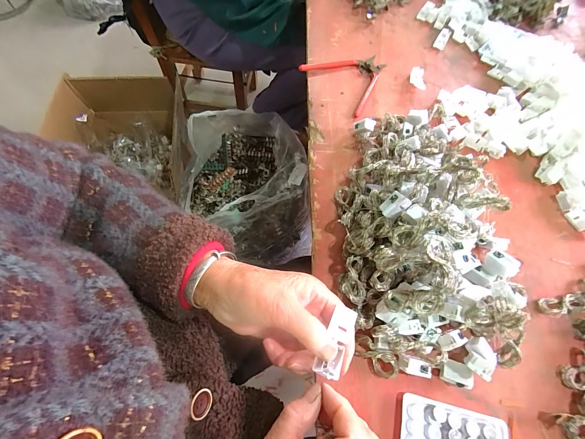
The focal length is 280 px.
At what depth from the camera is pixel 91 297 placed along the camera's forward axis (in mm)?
183

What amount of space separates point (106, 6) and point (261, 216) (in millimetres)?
1584

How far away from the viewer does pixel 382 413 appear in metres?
0.257

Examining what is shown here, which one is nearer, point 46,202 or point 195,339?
point 46,202

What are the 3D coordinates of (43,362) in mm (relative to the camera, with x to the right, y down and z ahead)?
(-114, 66, 127)

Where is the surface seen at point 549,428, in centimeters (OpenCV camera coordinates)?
(24.1, 19.6, 26.1)

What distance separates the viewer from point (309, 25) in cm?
52.9

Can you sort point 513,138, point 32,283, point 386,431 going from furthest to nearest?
point 513,138
point 386,431
point 32,283

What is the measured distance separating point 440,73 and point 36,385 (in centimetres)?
62.5

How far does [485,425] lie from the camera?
9.84 inches

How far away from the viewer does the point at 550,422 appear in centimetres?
26.2

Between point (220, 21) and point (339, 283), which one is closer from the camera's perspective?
point (339, 283)

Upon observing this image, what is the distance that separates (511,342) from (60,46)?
6.491ft

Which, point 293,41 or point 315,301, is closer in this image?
point 315,301

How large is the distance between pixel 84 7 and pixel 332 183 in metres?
1.853

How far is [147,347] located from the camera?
0.574ft

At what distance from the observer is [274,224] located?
70.6cm

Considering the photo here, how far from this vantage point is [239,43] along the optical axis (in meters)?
0.726

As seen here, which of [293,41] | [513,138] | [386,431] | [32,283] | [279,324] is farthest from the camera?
[293,41]

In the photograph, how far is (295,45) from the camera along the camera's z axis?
0.687m

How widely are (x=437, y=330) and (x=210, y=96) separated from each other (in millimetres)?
1241

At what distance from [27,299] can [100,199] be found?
0.474 ft

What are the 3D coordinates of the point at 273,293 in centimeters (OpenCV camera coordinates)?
(-1.4, 5.7, 21.2)
